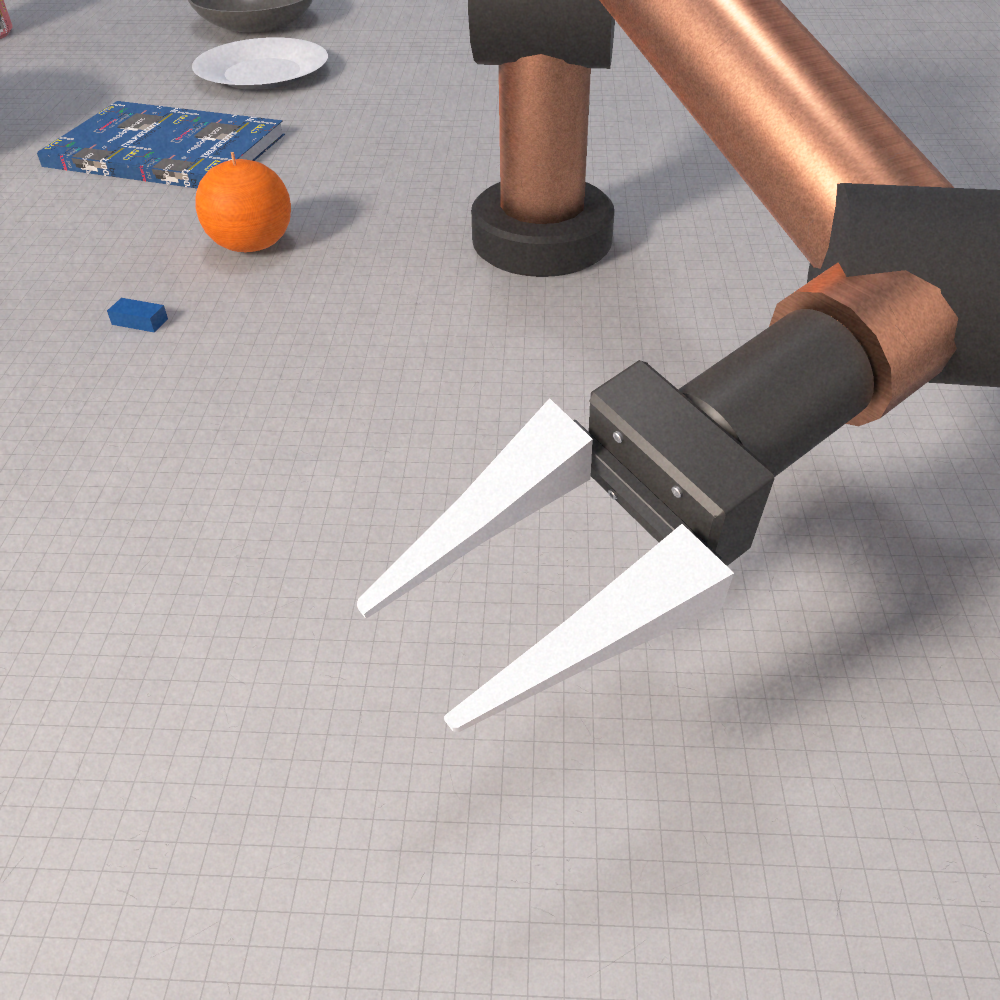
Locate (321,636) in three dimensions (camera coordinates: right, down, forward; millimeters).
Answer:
(-94, 72, 497)

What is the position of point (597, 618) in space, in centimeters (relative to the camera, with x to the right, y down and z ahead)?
(3.6, 4.4, 35.3)

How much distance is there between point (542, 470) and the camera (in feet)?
1.264

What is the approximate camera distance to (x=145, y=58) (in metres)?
1.135

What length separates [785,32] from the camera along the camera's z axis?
1.545 ft

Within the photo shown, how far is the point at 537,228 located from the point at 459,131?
285mm

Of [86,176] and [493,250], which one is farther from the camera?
[86,176]

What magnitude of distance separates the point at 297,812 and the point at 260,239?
49.7 centimetres

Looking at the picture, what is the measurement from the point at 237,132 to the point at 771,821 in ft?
2.679

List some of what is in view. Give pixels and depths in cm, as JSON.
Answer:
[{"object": "bowl", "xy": [253, 17], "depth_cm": 114.7}, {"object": "block", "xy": [137, 314], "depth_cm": 70.2}]

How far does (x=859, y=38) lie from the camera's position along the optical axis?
1.146 meters

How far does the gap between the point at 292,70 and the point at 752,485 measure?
3.081 feet

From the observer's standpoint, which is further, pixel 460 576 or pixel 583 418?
pixel 583 418

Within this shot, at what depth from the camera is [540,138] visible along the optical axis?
0.699m

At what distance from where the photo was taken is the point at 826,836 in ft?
1.354

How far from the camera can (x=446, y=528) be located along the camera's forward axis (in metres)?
0.380

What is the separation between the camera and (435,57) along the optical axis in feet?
3.680

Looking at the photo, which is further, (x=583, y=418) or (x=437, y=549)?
(x=583, y=418)
